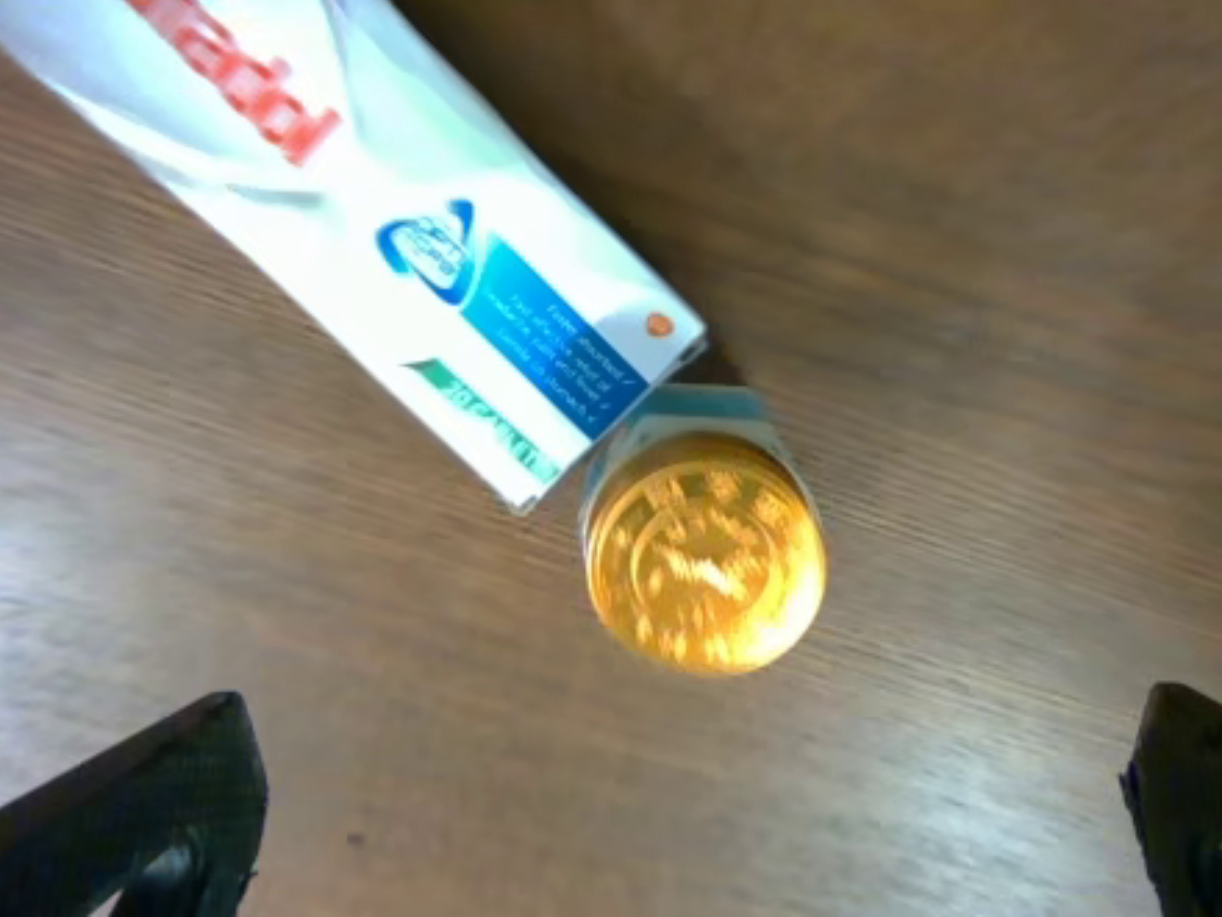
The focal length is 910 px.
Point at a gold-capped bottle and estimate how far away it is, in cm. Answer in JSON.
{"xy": [698, 523], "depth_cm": 14.2}
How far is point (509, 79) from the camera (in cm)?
17.3
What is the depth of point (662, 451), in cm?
14.6
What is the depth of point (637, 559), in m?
0.144
